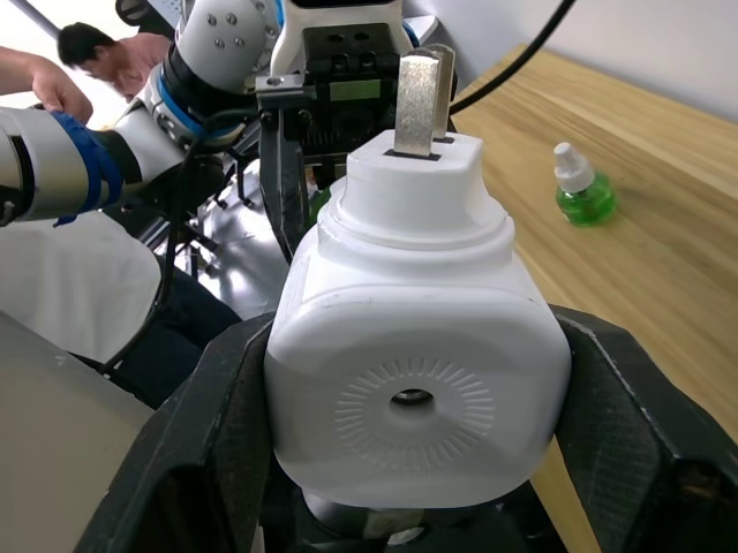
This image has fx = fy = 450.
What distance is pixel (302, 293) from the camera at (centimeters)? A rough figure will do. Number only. 8
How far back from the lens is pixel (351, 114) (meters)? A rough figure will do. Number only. 0.17
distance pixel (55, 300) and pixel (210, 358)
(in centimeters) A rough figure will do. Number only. 78
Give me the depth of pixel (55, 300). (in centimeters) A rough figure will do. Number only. 70
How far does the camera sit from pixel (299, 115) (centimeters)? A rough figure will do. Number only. 17
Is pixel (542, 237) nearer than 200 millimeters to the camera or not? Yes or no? no
